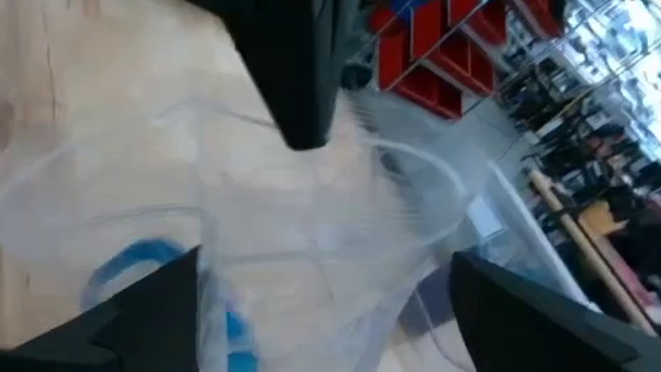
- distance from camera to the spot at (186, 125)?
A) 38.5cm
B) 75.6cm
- A
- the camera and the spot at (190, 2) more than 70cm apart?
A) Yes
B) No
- B
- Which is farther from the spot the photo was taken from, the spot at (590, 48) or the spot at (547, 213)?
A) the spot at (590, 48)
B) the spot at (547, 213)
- A
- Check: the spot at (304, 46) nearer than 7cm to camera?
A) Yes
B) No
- B
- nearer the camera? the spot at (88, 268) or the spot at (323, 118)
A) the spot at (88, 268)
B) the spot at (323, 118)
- B
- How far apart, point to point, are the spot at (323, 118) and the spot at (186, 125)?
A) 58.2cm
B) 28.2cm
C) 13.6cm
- B
